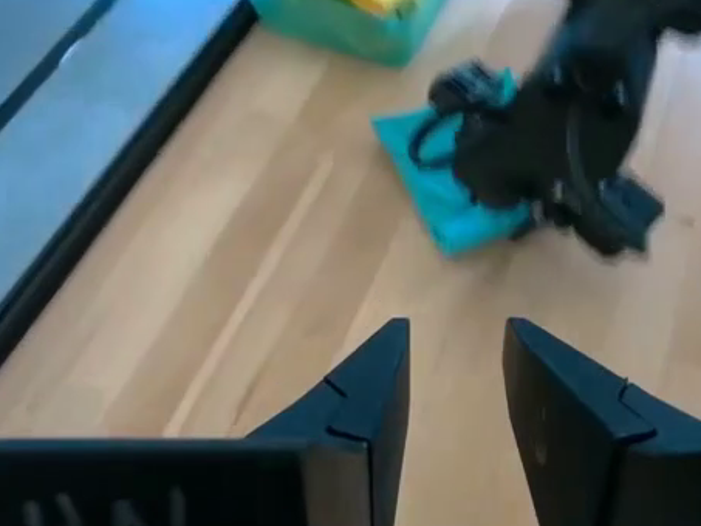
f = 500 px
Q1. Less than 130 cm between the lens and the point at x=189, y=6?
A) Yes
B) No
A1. B) No

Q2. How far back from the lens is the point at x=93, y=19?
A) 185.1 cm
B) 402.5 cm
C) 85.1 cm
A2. A) 185.1 cm

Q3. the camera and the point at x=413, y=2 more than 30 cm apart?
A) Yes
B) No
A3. A) Yes

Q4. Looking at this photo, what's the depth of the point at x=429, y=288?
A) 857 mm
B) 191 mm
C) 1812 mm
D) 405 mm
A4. D) 405 mm

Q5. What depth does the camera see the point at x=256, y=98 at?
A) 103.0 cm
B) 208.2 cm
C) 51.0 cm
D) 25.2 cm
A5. C) 51.0 cm

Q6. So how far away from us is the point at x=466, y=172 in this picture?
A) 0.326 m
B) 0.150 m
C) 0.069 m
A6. A) 0.326 m

